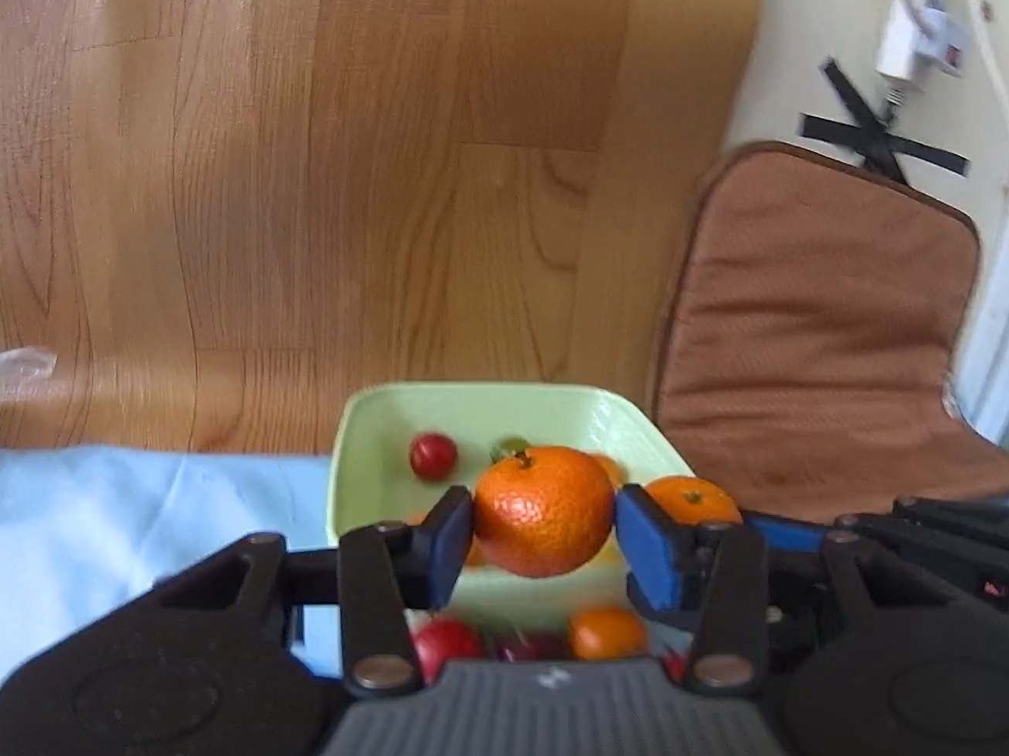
the large orange at (x=543, y=510) width (real): 3.7cm
the tabletop at (x=113, y=506) depth: 24.2cm
the large orange at (x=543, y=510) vs the red cherry tomato at (x=432, y=456) nearer: the large orange
